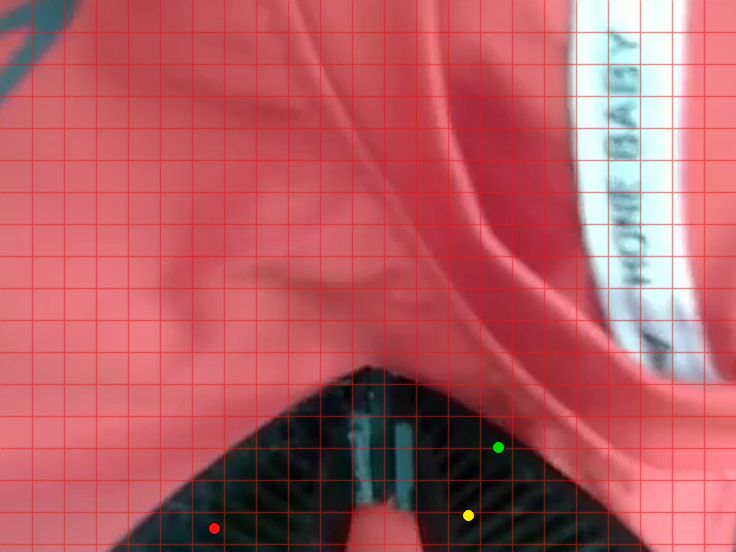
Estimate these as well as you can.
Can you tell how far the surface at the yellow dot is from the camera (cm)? 9.6 cm
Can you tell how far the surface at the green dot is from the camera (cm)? 10.6 cm
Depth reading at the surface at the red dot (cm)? 9.5 cm
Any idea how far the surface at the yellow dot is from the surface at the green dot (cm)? 1.2 cm
